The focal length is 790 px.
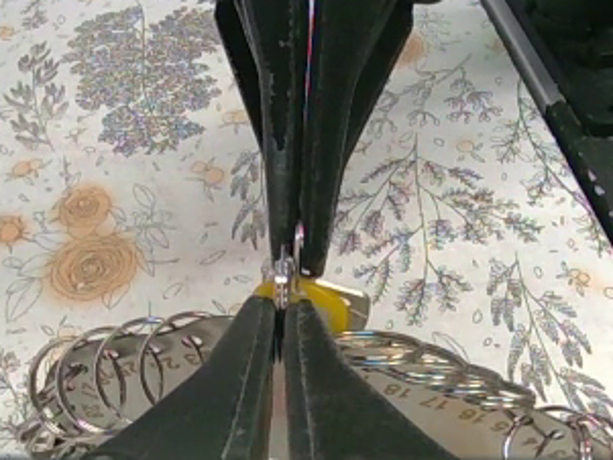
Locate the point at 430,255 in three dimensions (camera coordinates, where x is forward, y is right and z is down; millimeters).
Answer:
(355, 55, 11)

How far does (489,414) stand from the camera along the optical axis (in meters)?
0.294

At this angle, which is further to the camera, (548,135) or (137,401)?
(548,135)

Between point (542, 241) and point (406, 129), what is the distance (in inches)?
3.88

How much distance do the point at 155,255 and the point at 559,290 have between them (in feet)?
0.591

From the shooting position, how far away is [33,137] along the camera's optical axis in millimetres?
436

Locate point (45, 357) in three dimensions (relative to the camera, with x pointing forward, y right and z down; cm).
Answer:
(33.3, -11.0, 5.4)

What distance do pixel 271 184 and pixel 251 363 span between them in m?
0.058

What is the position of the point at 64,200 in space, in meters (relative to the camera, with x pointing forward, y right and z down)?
(0.399, -0.123, -0.015)

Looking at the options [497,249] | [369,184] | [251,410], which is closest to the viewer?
[251,410]

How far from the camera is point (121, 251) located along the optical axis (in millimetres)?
372

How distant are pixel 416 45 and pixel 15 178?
0.238 meters

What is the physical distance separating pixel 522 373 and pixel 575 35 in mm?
218

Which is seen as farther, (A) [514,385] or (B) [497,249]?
(B) [497,249]

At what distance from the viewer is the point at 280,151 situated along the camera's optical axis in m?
0.156

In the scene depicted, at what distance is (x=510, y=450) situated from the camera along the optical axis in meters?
0.285

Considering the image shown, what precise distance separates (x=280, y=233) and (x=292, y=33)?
4.0 centimetres

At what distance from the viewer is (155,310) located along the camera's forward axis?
0.346 m

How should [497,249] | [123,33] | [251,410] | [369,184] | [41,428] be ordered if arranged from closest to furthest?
1. [251,410]
2. [41,428]
3. [497,249]
4. [369,184]
5. [123,33]

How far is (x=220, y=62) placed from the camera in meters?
0.471

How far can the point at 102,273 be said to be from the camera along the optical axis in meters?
0.364

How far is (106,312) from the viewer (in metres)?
0.348

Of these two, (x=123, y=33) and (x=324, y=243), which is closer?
(x=324, y=243)
